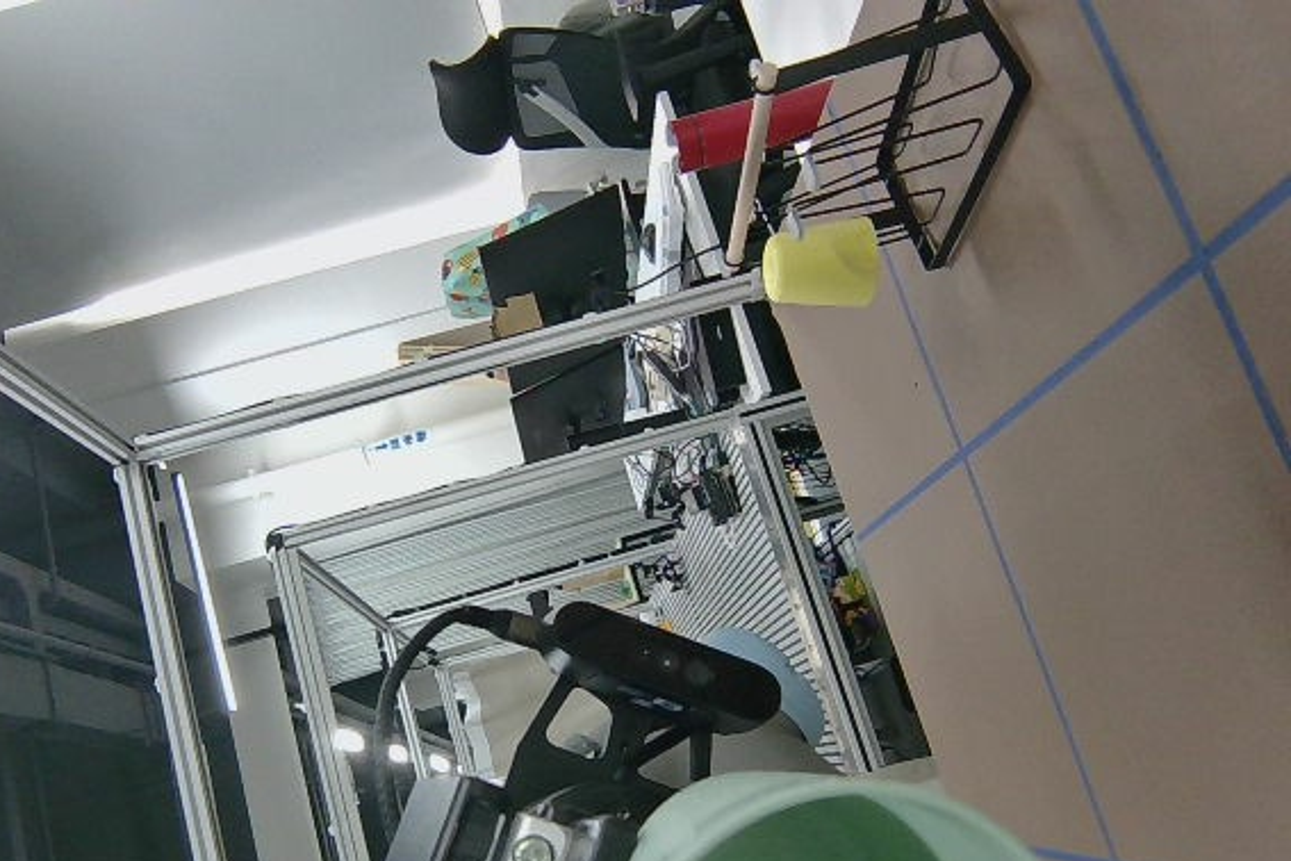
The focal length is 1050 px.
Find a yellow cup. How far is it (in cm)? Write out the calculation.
Position in the image: (827, 267)
Edges: (763, 263), (880, 263)
Span in the image = 880 - 763 = 117 px
True span ≈ 9.7 cm
Depth = focal length * true span / span in the image = 1050 * 9.7 / 117 = 87.1 cm
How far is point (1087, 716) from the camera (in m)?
0.926
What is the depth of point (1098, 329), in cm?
74.8
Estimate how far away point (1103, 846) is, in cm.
96.6
